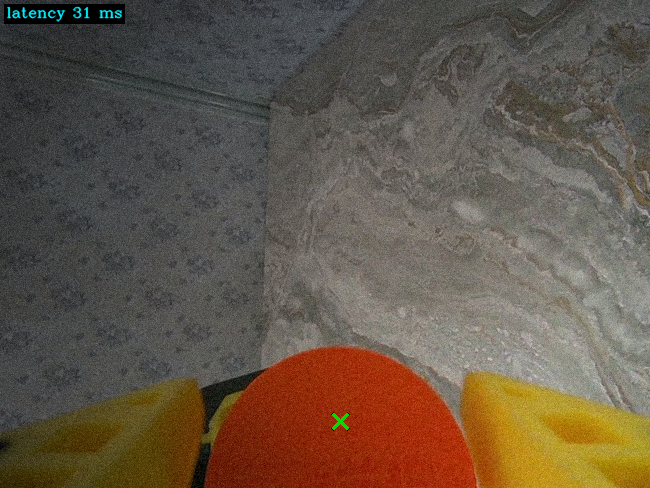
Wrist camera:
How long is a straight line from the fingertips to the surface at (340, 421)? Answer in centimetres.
approximately 1.4 centimetres
